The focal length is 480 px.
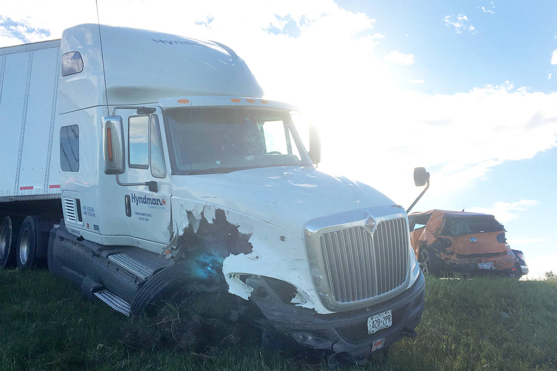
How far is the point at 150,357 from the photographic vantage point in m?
4.69

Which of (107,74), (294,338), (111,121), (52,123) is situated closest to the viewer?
(294,338)

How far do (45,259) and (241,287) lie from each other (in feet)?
20.9

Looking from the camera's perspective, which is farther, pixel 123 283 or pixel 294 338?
pixel 123 283

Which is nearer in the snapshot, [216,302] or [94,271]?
[216,302]

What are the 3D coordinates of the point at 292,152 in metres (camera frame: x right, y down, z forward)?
(0.19, -0.45, 6.61)

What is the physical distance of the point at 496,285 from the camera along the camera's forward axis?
324 inches

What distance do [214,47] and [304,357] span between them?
16.6 ft

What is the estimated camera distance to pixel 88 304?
6.89m

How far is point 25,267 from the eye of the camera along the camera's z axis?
9.55 metres

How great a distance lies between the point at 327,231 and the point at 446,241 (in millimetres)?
6960

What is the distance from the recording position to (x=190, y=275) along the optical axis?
5.20 metres

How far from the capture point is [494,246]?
10.3 metres

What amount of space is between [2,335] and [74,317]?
877 millimetres

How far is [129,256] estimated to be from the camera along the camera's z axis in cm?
669

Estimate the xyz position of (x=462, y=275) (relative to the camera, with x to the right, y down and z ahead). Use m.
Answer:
(3.86, 1.89, 10.05)

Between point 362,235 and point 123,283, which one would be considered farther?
point 123,283

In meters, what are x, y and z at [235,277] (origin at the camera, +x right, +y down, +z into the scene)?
(-0.41, 0.88, 4.60)

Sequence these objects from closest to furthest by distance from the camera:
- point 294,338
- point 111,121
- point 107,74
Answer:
point 294,338, point 111,121, point 107,74

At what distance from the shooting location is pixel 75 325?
5879 millimetres

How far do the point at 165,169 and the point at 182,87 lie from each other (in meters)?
1.56

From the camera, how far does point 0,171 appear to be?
9.78 meters

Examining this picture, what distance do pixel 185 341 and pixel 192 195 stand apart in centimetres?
155
